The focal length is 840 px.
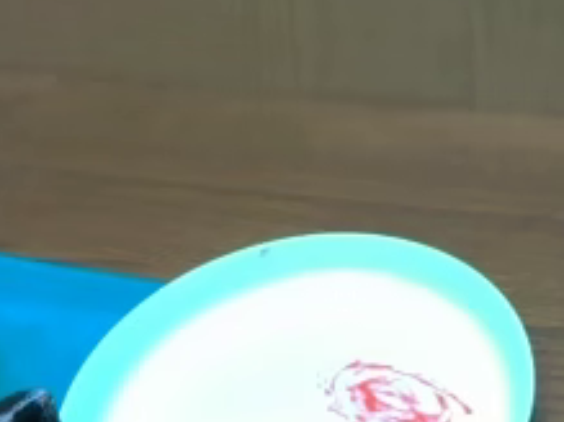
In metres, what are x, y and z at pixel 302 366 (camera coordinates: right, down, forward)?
(0.011, 0.067, 0.377)

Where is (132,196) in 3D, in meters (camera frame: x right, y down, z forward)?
(-0.093, -0.011, 0.574)

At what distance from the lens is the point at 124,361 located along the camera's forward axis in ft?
1.264

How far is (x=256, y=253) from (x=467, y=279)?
10.5 centimetres

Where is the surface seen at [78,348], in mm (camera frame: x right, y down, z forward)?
(-93, 64, 435)

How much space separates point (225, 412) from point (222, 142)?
11.75 inches

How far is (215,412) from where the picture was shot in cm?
36.6

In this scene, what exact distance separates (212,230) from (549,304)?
8.26 inches

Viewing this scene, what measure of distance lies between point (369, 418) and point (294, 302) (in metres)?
0.084

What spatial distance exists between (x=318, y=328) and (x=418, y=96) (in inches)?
12.36

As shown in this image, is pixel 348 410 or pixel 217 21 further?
pixel 217 21

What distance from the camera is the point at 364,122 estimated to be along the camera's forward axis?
2.088 feet

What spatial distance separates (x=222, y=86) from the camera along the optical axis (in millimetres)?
734

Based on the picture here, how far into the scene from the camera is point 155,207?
0.559 m

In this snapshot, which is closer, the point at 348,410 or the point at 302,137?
the point at 348,410

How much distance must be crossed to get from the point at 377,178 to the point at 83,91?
0.319 metres

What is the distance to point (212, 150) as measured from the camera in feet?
2.050

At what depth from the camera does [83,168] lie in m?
0.623

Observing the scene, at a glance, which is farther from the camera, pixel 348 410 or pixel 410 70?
pixel 410 70

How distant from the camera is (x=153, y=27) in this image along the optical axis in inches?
29.29

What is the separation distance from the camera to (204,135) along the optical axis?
2.131 feet
